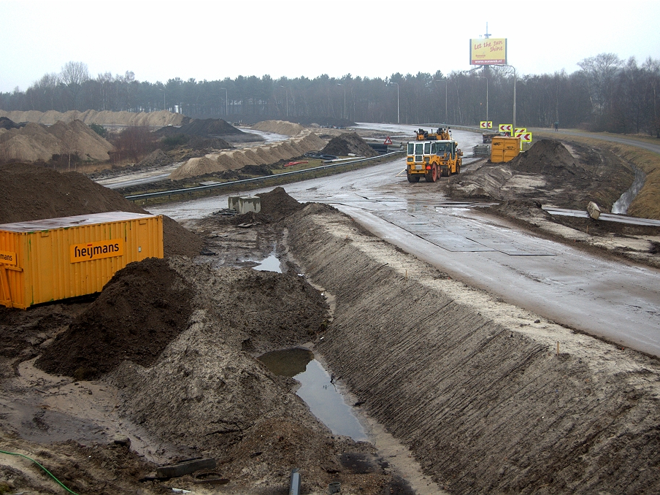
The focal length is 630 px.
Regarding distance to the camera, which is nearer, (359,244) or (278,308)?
(278,308)

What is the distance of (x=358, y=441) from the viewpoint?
11.2 metres

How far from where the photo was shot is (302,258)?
23.0 metres

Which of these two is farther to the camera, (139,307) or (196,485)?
(139,307)

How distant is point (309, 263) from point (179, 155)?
46126 mm

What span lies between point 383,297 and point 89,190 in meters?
13.1

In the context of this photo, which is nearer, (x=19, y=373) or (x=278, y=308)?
(x=19, y=373)

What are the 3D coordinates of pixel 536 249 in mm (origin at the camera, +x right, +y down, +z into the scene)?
(6705, 59, 20676)

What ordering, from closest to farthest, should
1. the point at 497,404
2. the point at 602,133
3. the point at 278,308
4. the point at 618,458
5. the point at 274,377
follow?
the point at 618,458
the point at 497,404
the point at 274,377
the point at 278,308
the point at 602,133

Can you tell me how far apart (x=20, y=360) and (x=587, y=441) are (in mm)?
11138

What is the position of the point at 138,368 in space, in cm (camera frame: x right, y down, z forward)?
(-388, 245, 1274)

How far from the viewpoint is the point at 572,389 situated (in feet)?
31.8

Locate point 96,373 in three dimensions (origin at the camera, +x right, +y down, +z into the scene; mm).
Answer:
(-4768, 2574, 12849)

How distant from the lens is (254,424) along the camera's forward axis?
10.7 metres

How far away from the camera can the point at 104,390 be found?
40.7 feet

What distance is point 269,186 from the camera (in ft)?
137

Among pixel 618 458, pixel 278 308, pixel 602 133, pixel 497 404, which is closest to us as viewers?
pixel 618 458

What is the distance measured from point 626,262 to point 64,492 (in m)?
16.4

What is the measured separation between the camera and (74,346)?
13296mm

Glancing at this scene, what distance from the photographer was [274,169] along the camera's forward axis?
1978 inches

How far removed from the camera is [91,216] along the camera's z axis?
18234 millimetres

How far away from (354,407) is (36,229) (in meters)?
8.92

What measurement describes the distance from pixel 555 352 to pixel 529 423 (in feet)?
5.48
